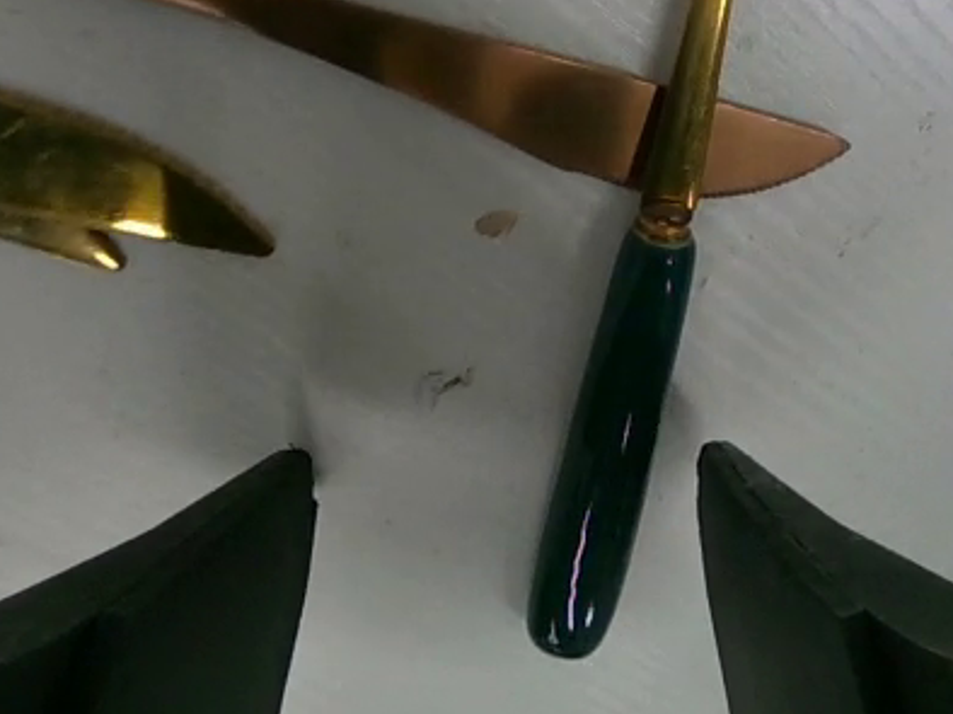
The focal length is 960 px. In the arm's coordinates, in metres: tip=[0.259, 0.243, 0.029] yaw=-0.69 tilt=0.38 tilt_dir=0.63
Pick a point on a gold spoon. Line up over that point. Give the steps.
Gold spoon: pixel (608, 458)
Going straight down, the gripper lands at: (505, 460)
Gap right in the picture ≈ 0.015 m
Gap up in the picture ≈ 0.006 m
Picture right, in the arm's axes = (cos(yaw), sin(yaw)) = (cos(-0.69), sin(-0.69)) = (0.771, -0.637)
Picture up, in the arm's axes = (-sin(yaw), cos(yaw)) = (0.637, 0.771)
Move = gap right × picture right + gap up × picture up = 0.015 × (0.771, -0.637) + 0.006 × (0.637, 0.771) = (0.015, -0.005) m
New position = tip + move = (0.259, 0.243) + (0.015, -0.005) = (0.274, 0.238) m
Distance to move = √(0.015² + (-0.005)²) = 0.016 m
Lined up already (within 0.02 m)? 0.016 < 0.02, so yes
